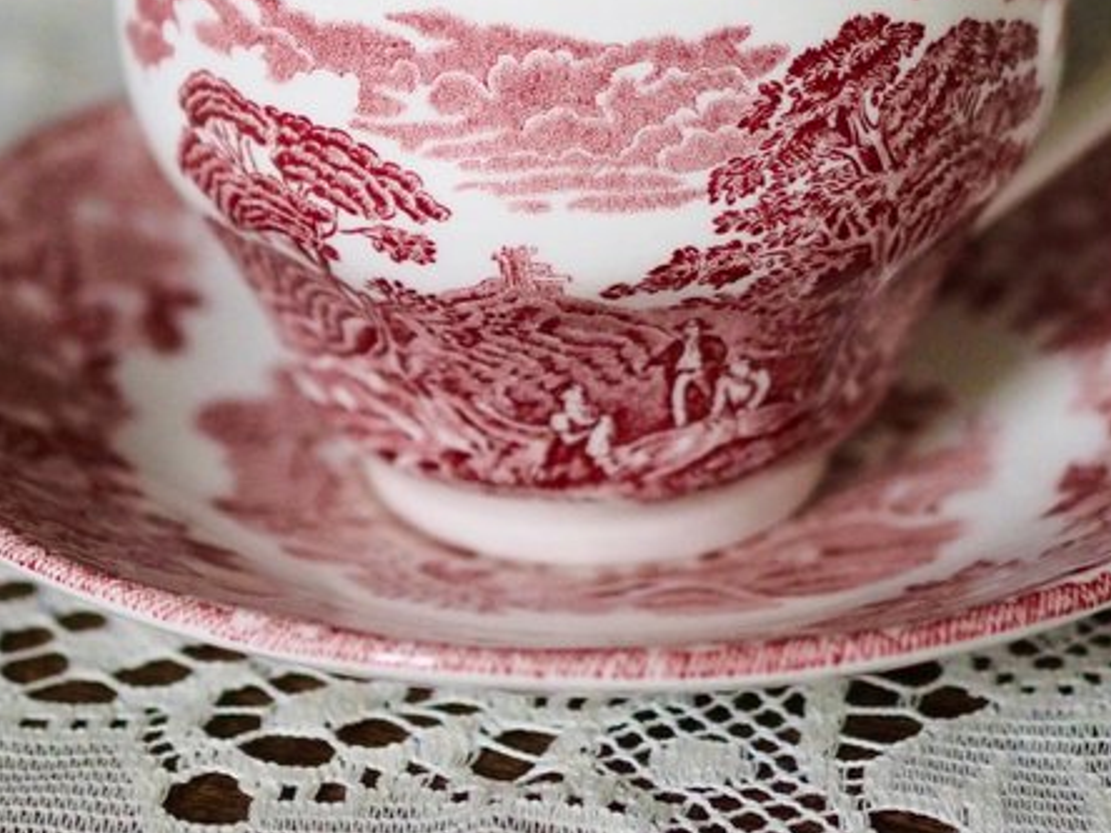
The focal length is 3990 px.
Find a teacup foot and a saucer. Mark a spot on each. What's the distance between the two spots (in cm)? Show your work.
Teacup foot: pixel (596, 516), depth ≈ 37.0 cm
Saucer: pixel (899, 544), depth ≈ 37.0 cm
Gap in the image plane ≈ 2.8 cm
Depth gap = 37.0 − 37.0 = 0.0 cm
Distance = √(gap in the image plane² + depth gap²) = √(2.8² + 0.0²) = 2.8 cm
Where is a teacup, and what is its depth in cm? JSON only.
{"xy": [619, 76], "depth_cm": 33.7}
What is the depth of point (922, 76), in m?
0.348
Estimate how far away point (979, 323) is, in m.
0.414
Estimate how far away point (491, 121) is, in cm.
33.9
